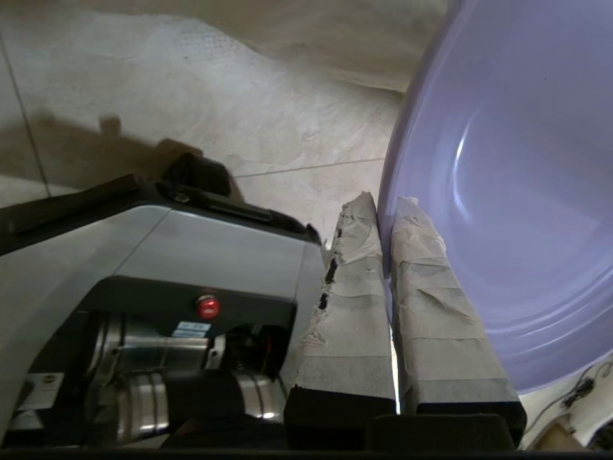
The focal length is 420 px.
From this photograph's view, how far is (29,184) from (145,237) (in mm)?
276

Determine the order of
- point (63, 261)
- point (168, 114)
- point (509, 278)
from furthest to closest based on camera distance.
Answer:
1. point (168, 114)
2. point (63, 261)
3. point (509, 278)

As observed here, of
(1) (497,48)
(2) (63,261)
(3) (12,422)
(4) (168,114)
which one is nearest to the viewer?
(1) (497,48)

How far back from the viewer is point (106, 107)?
1.950 ft

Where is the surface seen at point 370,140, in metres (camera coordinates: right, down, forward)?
(0.124, -0.172, 0.796)

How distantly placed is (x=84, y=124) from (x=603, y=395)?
10.529 ft

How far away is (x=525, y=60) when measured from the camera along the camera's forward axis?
13.5cm

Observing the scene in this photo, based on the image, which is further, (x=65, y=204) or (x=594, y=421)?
(x=594, y=421)

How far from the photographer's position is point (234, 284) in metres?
0.524

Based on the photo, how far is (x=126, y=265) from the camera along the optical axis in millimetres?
450

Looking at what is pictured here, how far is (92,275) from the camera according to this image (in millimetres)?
442

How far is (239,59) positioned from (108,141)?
22.0 centimetres

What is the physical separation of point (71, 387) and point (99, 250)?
0.758ft

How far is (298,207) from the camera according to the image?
819mm

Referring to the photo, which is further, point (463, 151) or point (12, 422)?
point (12, 422)

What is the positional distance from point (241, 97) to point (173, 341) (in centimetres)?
37.4

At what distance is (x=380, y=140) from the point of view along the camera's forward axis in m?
0.810

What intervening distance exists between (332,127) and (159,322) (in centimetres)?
43.6

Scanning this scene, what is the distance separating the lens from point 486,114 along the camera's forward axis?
0.140 meters

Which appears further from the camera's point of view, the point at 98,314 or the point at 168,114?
the point at 168,114

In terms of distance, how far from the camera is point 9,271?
16.38 inches

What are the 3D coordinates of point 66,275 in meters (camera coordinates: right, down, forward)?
(-0.235, 0.045, 0.432)

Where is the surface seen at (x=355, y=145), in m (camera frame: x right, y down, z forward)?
(0.095, -0.161, 0.789)
